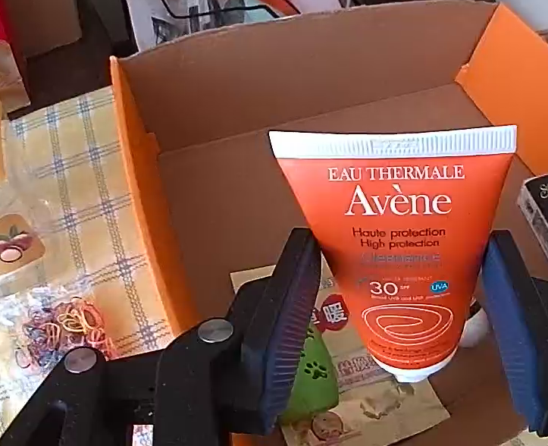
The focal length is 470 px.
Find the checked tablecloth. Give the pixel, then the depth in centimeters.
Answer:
(101, 165), 32.8 centimeters

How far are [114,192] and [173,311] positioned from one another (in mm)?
165

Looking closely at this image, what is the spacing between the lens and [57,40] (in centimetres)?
62.1

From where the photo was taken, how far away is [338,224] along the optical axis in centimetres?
10.9

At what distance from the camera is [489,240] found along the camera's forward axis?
109mm

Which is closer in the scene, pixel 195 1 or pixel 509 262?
pixel 509 262

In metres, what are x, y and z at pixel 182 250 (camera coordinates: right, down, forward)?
(-0.058, 0.019, 0.295)

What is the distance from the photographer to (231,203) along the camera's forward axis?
1.031ft

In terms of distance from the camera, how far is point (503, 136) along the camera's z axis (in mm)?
86

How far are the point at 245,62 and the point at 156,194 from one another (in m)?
0.103

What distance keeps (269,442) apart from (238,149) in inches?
7.84

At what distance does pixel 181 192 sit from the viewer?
0.316 m

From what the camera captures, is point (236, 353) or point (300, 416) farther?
point (300, 416)

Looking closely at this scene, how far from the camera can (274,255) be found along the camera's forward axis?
298 mm

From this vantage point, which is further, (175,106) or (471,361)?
(175,106)

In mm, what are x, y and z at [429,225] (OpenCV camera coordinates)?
(35, 1, 102)

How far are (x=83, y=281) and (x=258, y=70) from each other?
0.589 feet

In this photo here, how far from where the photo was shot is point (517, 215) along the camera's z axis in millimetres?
317
